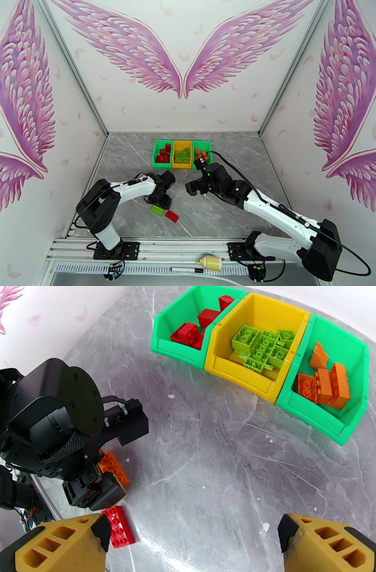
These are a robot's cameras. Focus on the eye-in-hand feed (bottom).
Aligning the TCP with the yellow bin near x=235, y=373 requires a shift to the right.
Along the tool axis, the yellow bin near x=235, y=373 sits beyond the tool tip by 22 centimetres.
